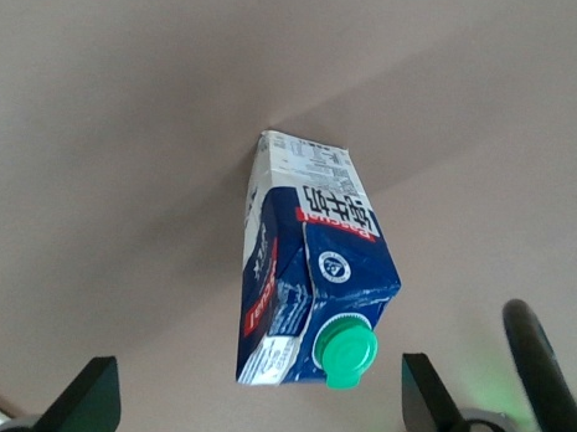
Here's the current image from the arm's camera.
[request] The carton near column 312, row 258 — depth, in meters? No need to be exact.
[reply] 0.25 m
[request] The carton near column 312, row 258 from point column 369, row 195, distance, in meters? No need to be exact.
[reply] 0.21 m
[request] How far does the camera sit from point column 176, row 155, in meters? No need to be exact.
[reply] 0.40 m
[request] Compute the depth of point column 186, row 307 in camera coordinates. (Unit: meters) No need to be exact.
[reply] 0.49 m
